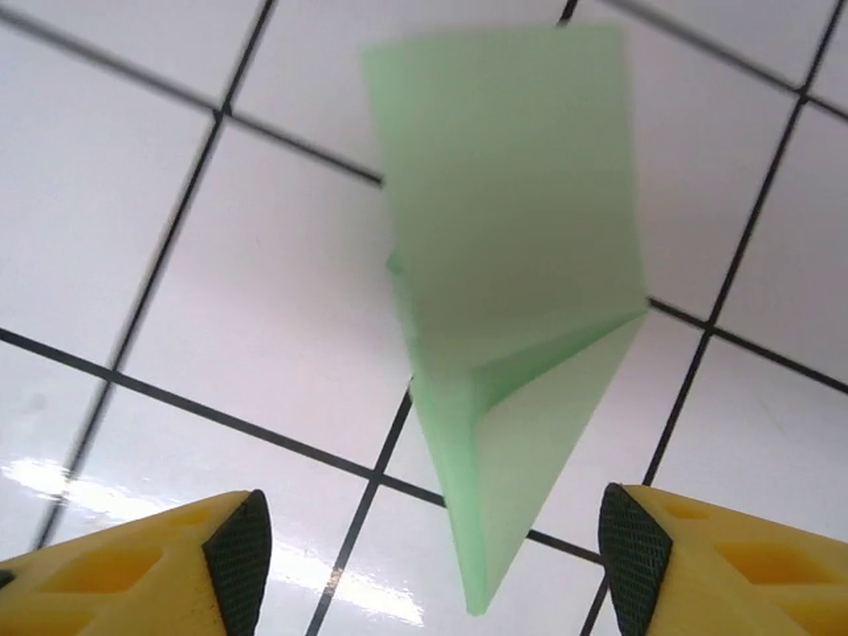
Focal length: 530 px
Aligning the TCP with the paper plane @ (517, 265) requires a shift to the right.
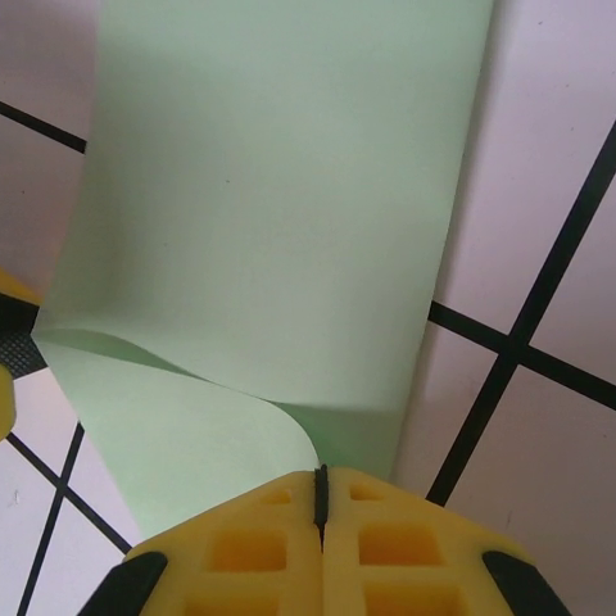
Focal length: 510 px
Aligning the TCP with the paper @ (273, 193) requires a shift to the left.
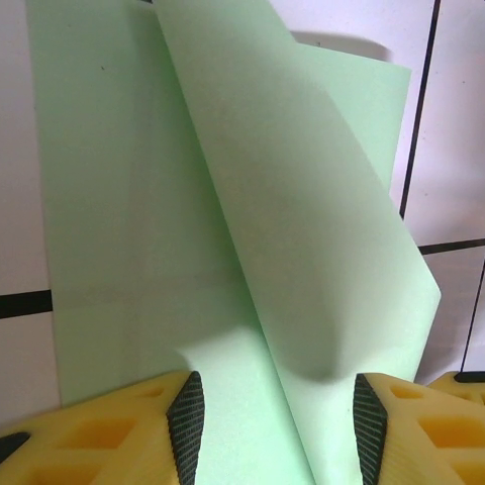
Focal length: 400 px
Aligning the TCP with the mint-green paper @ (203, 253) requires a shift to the left.
